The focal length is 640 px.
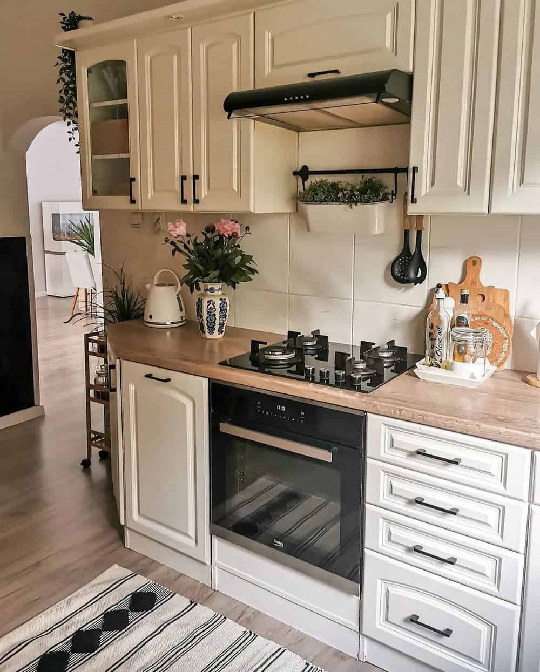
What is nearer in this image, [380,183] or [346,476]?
[346,476]

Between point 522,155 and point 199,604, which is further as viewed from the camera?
point 199,604

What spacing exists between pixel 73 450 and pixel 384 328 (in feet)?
7.30

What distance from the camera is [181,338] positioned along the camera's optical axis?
2748mm

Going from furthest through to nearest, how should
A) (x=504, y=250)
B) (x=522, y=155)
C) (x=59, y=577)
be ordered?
(x=59, y=577)
(x=504, y=250)
(x=522, y=155)

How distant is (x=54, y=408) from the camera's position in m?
4.57

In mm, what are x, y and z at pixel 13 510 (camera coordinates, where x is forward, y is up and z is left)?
(3115, -854, 1255)

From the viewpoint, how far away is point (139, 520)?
267 cm

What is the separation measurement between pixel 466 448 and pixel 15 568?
1.94m

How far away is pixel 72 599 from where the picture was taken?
95.6 inches

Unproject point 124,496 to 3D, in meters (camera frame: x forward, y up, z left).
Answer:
(2.71, -0.69, 0.62)

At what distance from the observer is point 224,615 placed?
2.35 metres

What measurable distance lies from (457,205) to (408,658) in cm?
143

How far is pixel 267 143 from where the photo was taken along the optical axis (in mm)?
2434

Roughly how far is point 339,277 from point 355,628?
1.30m

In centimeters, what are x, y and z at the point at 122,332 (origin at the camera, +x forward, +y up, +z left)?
(284, 1, 66)

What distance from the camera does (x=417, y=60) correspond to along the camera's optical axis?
1.95m

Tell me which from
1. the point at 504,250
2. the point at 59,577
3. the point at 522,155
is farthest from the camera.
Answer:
the point at 59,577

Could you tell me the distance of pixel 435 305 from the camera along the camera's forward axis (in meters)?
2.21

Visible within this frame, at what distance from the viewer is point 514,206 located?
73.2 inches

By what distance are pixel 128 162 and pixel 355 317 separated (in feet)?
4.00

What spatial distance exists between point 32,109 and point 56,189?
6231mm

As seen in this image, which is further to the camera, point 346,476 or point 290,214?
point 290,214
